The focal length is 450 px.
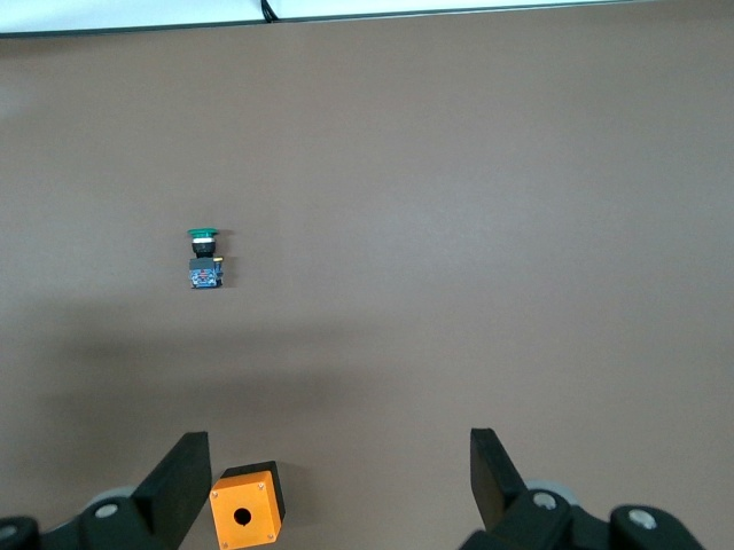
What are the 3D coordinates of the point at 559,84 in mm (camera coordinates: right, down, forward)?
(256, -261, 595)

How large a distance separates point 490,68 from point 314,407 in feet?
1.71

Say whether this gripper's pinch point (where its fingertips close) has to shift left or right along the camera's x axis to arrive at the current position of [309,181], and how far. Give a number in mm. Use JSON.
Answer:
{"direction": "left", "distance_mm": 72}

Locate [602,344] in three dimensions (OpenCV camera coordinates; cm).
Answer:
(31.7, 9.2, 60.1)

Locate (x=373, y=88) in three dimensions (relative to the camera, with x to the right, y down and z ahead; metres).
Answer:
(0.005, -0.255, 0.599)

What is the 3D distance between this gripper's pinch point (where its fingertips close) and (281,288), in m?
0.46

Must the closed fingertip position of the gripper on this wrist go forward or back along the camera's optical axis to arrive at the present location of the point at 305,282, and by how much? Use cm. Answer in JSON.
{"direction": "forward", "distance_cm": 44.2}

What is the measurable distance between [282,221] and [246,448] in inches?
12.49

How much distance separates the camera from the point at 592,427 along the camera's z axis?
0.60m

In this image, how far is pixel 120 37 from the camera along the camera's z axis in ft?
1.98

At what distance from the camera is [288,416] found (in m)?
0.61

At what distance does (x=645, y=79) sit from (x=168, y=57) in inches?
25.55

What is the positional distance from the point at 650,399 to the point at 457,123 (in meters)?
0.46

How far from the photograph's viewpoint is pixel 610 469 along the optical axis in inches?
23.78

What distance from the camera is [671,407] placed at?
60.1 centimetres

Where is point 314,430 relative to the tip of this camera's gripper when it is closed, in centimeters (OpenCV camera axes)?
(-6.5, 15.2, 44.6)

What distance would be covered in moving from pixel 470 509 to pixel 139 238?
0.59 metres

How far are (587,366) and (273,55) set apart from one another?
60.3cm

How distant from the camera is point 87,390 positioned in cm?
61.2

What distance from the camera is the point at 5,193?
608mm

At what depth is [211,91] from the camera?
0.60 metres

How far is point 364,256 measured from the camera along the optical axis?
60.4 centimetres
